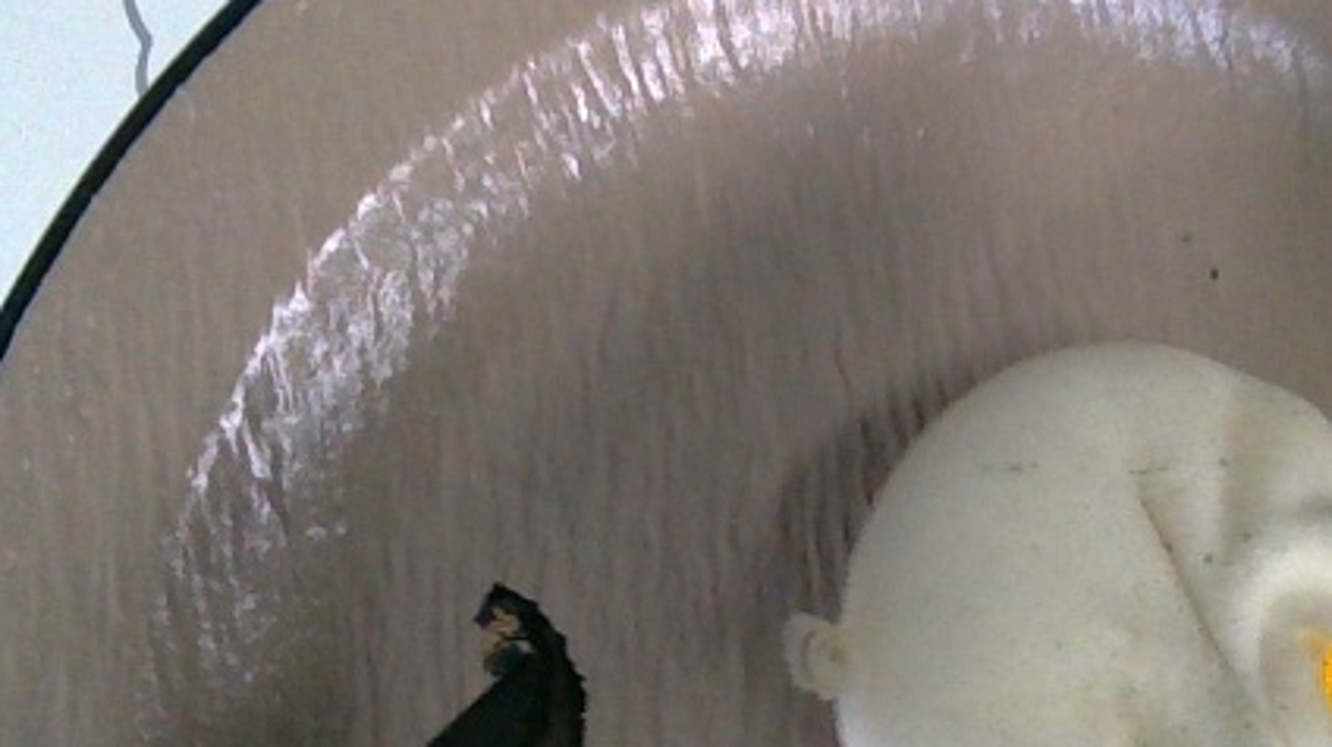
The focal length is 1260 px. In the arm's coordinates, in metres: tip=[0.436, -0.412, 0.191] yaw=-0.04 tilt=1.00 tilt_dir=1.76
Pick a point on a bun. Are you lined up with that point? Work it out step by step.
Bun: pixel (1119, 717)
Going straight down, the gripper lands at: (928, 680)
Gap right in the image ≈ 0.016 m
Gap up in the image ≈ -0.005 m
Image right, in the arm's axes = (cos(yaw), sin(yaw)) = (cos(-0.04), sin(-0.04)) = (0.999, -0.040)
Image up, in the arm's axes = (-sin(yaw), cos(yaw)) = (0.040, 0.999)
Move = gap right * image right + gap up * image up = 0.016 * (0.999, -0.040) + (-0.005) * (0.040, 0.999) = (0.016, -0.006) m
Goal = tip + move = (0.436, -0.412) + (0.016, -0.006) = (0.452, -0.418) m
Length of the move = sqrt(0.016^2 + (-0.006)^2) = 0.017 m
Lined up (within 0.02 m)? 0.017 < 0.02, so yes
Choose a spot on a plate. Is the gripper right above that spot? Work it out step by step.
Plate: pixel (761, 152)
Going straight down, the gripper lands at: (928, 680)
Gap right in the image ≈ -0.023 m
Gap up in the image ≈ 0.068 m
Image right, in the arm's axes = (cos(yaw), sin(yaw)) = (cos(-0.04), sin(-0.04)) = (0.999, -0.040)
Image up, in the arm's axes = (-sin(yaw), cos(yaw)) = (0.040, 0.999)
Move = gap right * image right + gap up * image up = -0.023 * (0.999, -0.040) + 0.068 * (0.040, 0.999) = (-0.020, 0.069) m
Goal = tip + move = (0.436, -0.412) + (-0.020, 0.069) = (0.416, -0.343) m
Length of the move = sqrt((-0.020)^2 + 0.069^2) = 0.072 m
Lined up (within 0.02 m)? 0.072 >= 0.02, so no
